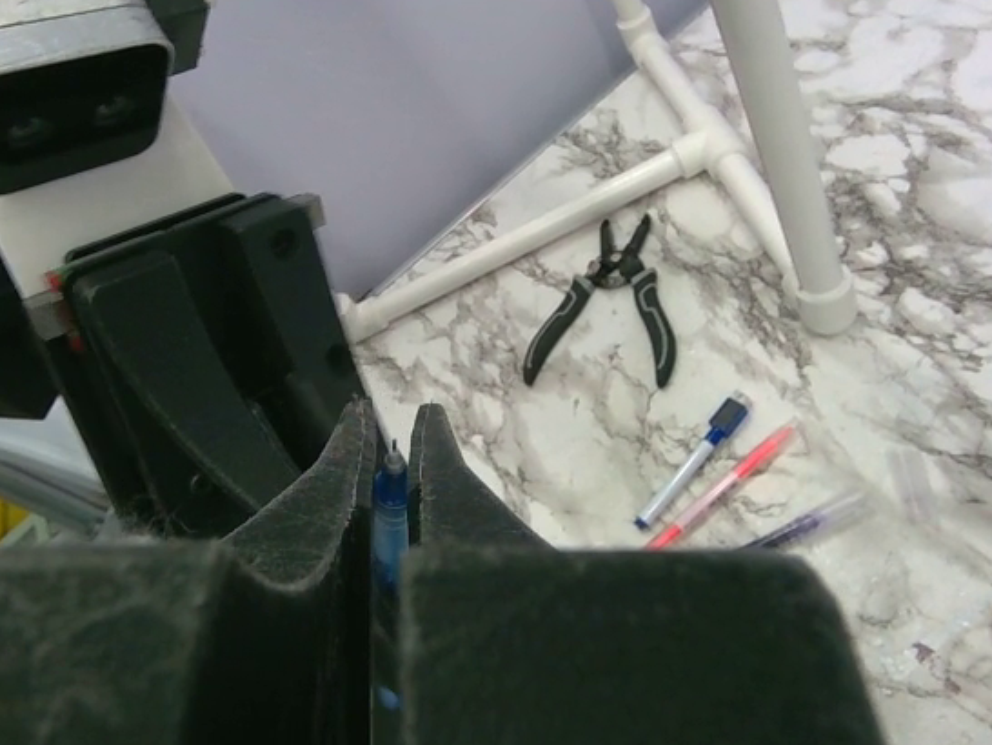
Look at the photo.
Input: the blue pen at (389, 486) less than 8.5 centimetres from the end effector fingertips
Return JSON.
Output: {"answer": true}
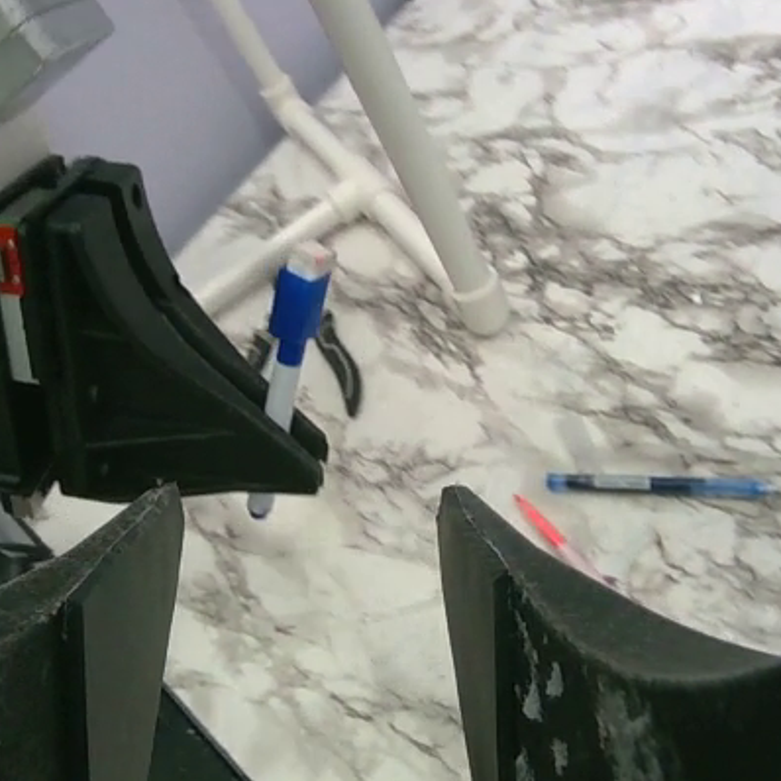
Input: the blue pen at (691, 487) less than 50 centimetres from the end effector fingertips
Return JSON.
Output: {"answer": true}
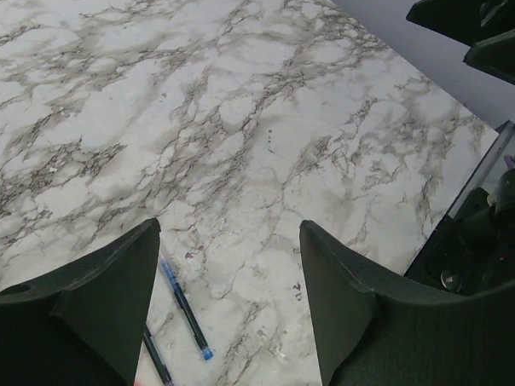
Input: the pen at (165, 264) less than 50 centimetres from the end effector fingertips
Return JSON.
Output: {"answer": true}
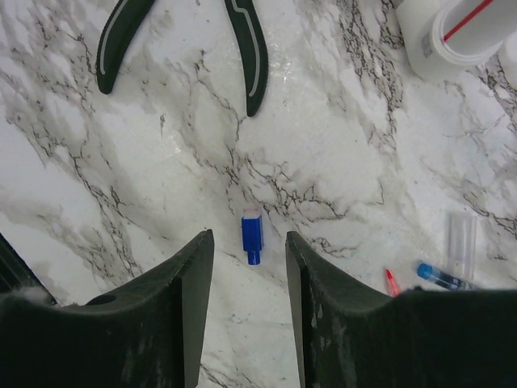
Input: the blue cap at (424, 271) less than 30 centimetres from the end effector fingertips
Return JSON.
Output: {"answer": true}
